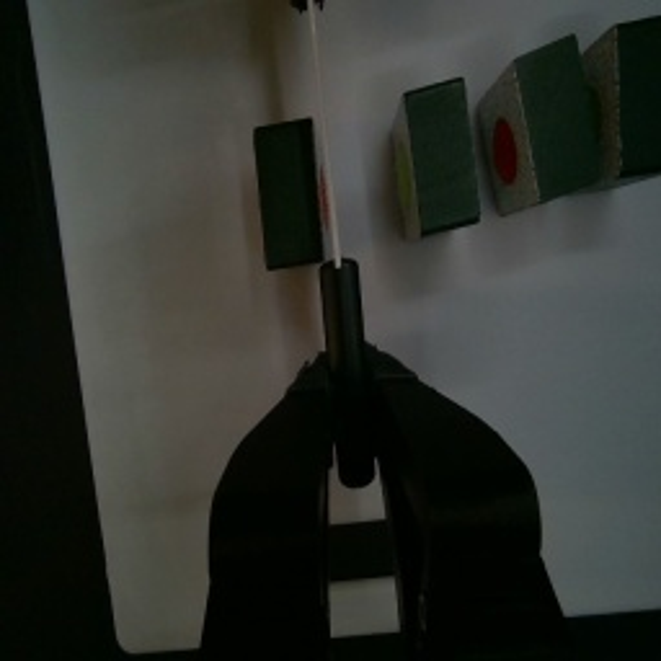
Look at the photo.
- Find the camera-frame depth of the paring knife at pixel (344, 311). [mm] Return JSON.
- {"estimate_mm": 118}
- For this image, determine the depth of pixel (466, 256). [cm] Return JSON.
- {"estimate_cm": 17.4}
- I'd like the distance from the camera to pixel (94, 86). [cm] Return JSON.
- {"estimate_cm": 17.4}
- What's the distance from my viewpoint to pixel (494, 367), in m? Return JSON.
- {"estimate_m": 0.178}
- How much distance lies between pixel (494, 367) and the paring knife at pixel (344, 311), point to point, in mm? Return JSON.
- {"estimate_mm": 93}
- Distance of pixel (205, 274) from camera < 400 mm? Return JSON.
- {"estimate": true}
